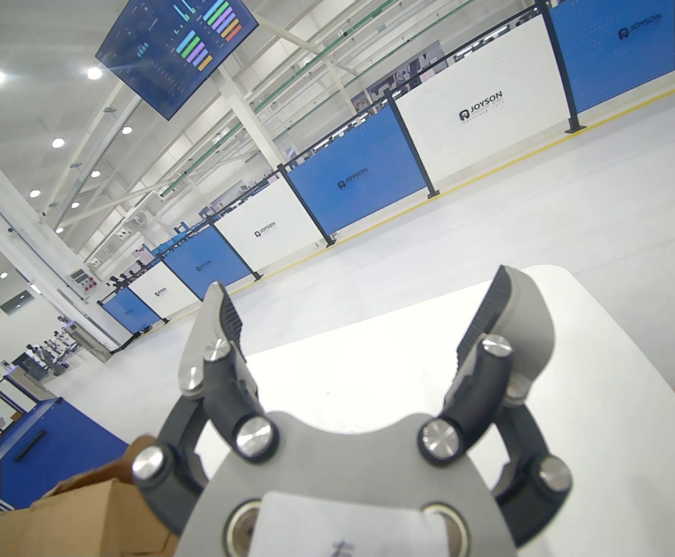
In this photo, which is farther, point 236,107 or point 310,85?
point 310,85

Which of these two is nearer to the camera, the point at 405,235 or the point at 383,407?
the point at 383,407

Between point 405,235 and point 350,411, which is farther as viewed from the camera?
point 405,235

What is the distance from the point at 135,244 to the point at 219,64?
15.403 feet

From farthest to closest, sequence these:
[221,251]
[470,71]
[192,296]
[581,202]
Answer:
[192,296], [221,251], [470,71], [581,202]

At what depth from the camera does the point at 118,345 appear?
4898 mm

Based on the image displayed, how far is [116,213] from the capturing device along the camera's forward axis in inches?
206.90

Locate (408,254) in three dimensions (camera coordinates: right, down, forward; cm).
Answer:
(57.0, -8.2, 221.5)

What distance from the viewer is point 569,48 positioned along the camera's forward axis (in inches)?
81.04

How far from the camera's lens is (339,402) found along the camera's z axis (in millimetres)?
463

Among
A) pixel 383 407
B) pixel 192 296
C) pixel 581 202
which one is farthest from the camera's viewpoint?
pixel 192 296

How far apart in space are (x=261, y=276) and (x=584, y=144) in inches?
167.62

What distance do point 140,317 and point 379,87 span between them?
6.882 meters

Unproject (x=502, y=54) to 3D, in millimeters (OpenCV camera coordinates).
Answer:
(1440, -1912, 2205)

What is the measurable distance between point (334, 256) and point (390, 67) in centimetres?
441.8

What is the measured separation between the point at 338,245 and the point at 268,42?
388.8 cm

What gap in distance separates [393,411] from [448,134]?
296.8cm

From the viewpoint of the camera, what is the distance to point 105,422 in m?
2.632

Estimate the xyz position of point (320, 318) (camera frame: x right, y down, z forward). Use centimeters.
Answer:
(-18.9, 45.9, 210.5)

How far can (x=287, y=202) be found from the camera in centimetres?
342.5

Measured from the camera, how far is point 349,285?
7.652 feet

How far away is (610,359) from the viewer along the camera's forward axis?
0.979 feet

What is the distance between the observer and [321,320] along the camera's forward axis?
6.785 ft
